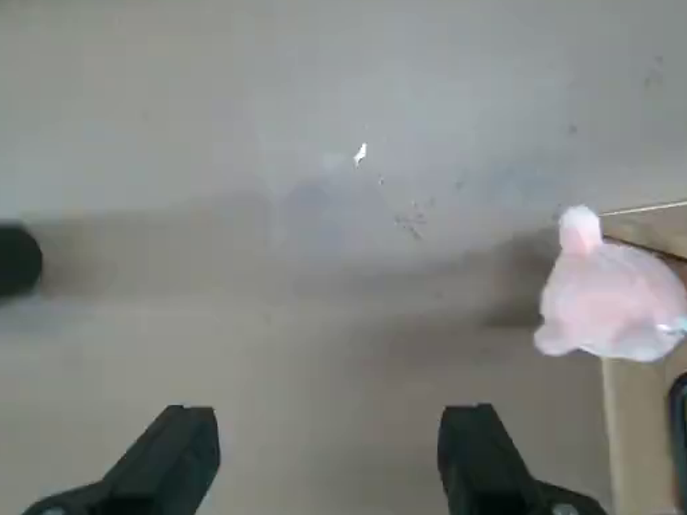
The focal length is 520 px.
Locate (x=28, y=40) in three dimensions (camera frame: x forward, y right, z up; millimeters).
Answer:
(592, -352, 243)

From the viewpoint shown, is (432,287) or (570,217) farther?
(432,287)

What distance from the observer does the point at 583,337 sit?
0.32 m

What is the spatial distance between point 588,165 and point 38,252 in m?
0.63

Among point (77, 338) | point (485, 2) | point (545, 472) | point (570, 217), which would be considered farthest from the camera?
point (77, 338)

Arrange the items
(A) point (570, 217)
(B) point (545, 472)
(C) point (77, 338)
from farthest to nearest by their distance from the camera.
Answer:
(C) point (77, 338) → (B) point (545, 472) → (A) point (570, 217)

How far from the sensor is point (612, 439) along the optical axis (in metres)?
0.55

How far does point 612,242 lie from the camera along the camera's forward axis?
450 millimetres

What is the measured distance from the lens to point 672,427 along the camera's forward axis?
0.30 metres

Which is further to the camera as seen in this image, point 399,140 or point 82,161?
point 82,161

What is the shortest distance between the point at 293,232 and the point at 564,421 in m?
0.36

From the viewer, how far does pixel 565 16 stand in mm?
501

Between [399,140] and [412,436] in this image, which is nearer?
[399,140]

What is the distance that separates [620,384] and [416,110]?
1.134 ft

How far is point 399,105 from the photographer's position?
54.0 centimetres

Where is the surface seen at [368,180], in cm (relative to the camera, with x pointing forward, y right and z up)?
(55.6, 2.7, 8.3)

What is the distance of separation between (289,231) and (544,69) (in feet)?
1.03

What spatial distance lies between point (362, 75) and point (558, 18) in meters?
0.20

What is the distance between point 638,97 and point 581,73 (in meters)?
0.06

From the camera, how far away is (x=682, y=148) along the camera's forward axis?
0.50 meters

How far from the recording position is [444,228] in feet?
1.80

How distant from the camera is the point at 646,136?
0.51 metres

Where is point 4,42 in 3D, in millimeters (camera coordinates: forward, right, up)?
(597, -382, 243)
